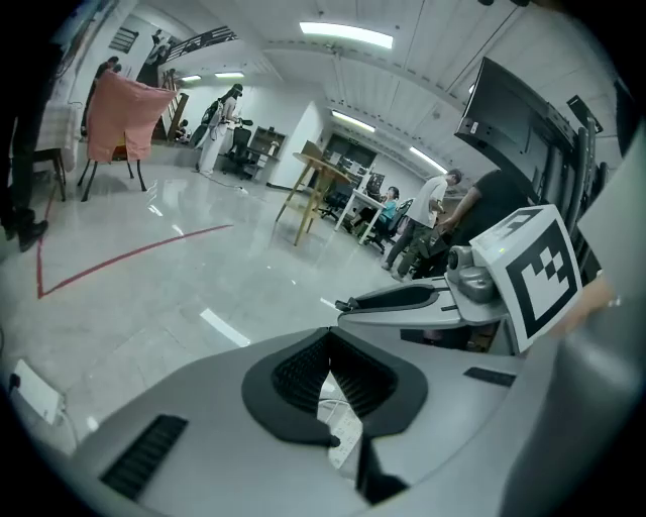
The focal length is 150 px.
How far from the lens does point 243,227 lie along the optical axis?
3.836ft

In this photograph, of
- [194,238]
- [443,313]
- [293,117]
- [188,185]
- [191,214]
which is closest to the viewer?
[443,313]

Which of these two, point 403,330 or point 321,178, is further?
point 321,178

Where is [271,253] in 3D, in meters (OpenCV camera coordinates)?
(-0.378, -0.008, 1.043)

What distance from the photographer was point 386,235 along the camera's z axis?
284.3cm

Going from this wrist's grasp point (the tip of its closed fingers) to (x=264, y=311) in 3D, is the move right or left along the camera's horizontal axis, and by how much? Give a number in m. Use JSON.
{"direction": "left", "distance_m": 0.272}

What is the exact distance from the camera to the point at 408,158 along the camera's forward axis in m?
3.86

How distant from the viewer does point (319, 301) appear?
86.9 centimetres

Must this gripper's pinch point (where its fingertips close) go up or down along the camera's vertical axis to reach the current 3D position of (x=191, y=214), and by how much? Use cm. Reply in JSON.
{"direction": "up", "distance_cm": 36.4}

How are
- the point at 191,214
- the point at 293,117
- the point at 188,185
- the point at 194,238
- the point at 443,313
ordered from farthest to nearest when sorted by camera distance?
the point at 293,117 > the point at 188,185 > the point at 191,214 > the point at 194,238 > the point at 443,313

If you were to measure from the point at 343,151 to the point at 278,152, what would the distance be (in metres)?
2.35

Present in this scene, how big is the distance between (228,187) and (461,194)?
20.673 feet

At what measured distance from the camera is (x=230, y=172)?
2.98 m

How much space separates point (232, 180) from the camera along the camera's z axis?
8.099 ft

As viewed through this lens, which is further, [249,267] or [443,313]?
[249,267]

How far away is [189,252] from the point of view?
2.128 ft

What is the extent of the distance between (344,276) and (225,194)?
172.5cm

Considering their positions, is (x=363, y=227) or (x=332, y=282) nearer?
(x=332, y=282)

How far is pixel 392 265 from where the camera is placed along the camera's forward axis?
210.2 cm

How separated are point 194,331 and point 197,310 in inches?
3.59

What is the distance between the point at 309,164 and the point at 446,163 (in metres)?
4.32

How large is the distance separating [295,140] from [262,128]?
33.91 inches

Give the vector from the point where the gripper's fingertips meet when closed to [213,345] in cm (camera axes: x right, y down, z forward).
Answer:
(-37.5, 24.8, 28.5)

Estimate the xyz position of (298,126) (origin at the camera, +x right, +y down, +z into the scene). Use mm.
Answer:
(-616, -3019, 2934)

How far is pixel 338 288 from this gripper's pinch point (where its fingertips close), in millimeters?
1002

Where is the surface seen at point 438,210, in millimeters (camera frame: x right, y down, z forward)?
(1396, -546, 1576)

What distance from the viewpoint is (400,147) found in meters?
3.77
